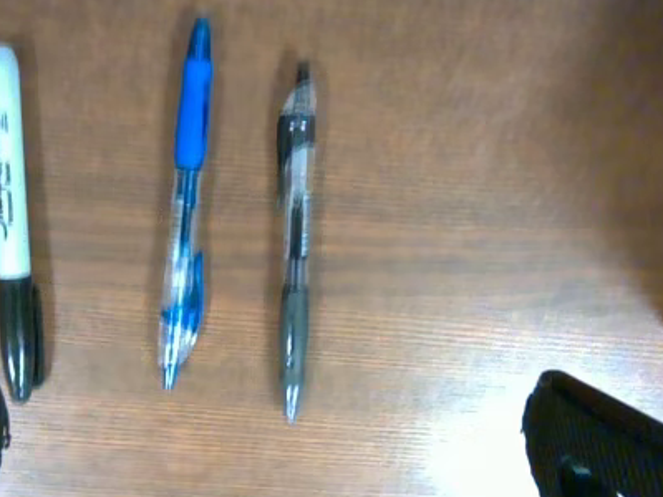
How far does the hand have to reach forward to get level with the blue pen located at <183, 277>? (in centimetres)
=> Approximately 10.9 centimetres.
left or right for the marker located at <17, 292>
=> Left.
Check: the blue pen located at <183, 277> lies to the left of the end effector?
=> Yes.
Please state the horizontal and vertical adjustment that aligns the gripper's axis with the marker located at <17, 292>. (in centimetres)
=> Left by 9.7 centimetres and down by 4.5 centimetres.
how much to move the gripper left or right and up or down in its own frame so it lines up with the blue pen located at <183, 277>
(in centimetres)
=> Left by 3.5 centimetres and down by 4.5 centimetres.
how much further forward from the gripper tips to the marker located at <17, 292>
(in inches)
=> Approximately 3.9 inches.
